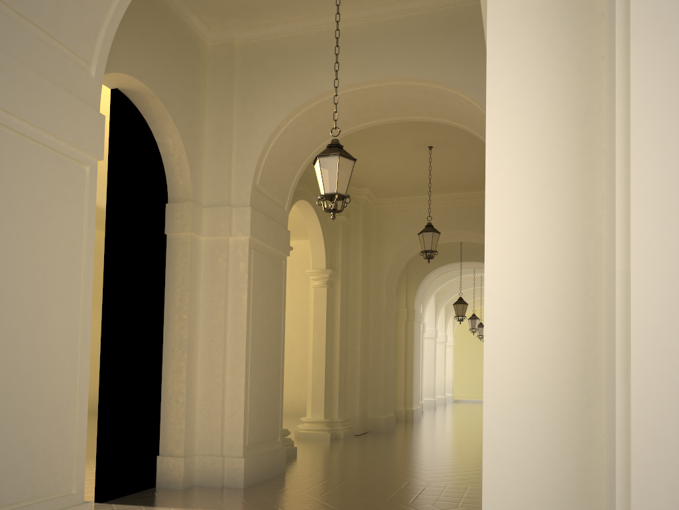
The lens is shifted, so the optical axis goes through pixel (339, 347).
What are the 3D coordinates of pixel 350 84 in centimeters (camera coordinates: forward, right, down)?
(799, 15, -362)

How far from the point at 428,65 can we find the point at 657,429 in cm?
673

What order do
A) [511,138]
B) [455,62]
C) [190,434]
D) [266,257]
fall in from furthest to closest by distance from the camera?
[266,257] > [190,434] > [455,62] > [511,138]

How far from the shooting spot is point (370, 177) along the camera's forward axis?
14.7 m

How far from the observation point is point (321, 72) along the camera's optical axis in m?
8.13

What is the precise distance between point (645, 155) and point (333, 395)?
42.0ft

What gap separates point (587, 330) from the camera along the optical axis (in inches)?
108

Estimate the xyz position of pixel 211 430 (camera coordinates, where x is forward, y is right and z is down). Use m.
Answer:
(8.27, -1.83, 1.18)

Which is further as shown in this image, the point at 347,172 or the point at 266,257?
the point at 266,257

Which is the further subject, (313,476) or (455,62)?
(313,476)

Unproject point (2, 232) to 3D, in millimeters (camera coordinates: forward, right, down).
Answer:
(4422, -2567, -880)

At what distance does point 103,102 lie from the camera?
11.1 m

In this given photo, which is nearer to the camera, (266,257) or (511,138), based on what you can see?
(511,138)

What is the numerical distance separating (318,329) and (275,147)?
262 inches

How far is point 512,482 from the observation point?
2817 millimetres

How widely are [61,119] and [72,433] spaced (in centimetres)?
269

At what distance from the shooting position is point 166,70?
7606mm

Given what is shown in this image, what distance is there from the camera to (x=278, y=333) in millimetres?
9359

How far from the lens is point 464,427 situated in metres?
18.7

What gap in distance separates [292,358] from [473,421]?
715 centimetres

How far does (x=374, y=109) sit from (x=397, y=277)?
9.13 meters

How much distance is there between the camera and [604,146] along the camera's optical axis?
276 centimetres

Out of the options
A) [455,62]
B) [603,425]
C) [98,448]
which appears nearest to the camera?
[603,425]
